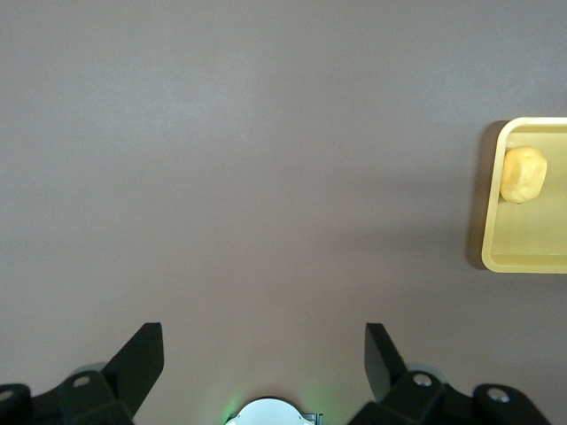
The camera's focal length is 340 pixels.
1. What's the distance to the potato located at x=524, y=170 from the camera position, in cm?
54.2
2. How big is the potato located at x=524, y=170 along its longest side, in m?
0.091
